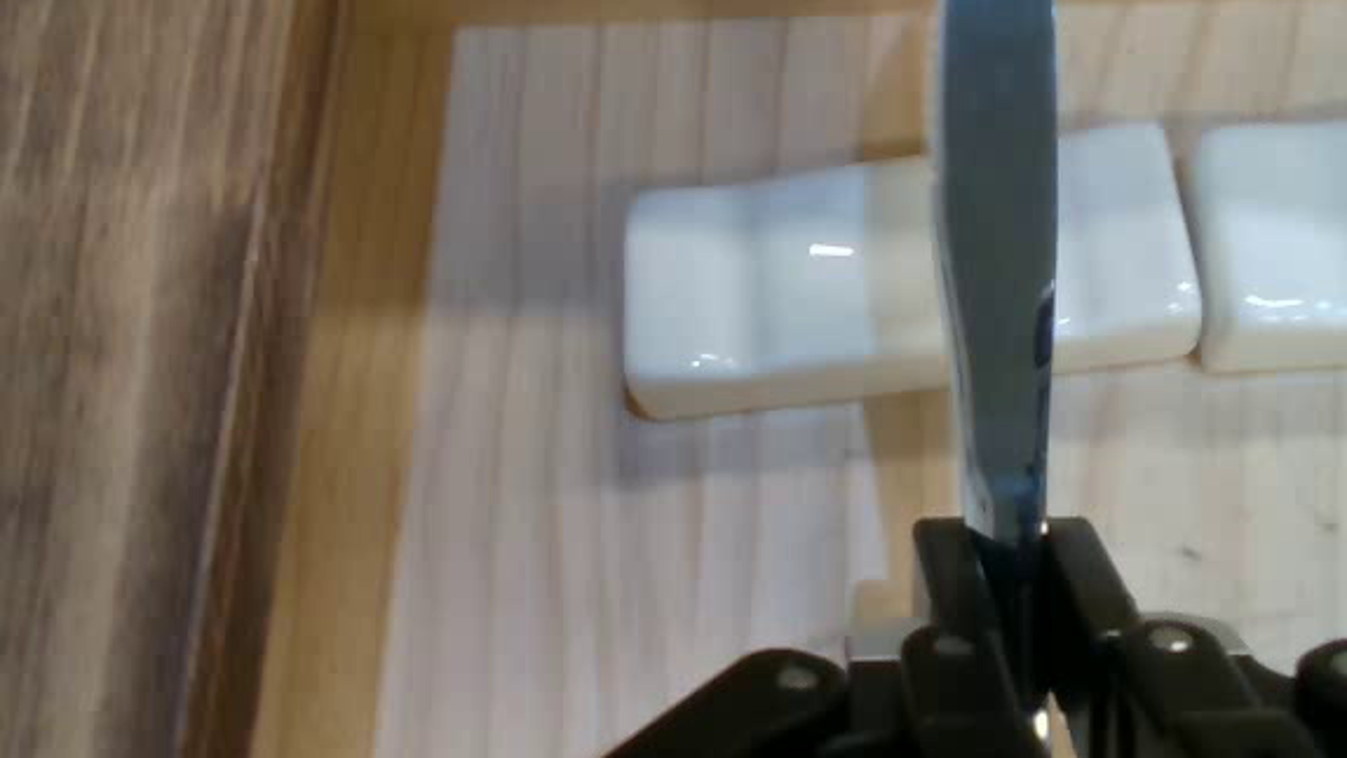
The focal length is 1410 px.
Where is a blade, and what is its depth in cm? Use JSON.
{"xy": [993, 102], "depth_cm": 14.9}
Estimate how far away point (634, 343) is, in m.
0.27
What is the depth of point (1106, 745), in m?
0.14
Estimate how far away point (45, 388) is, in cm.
18.1
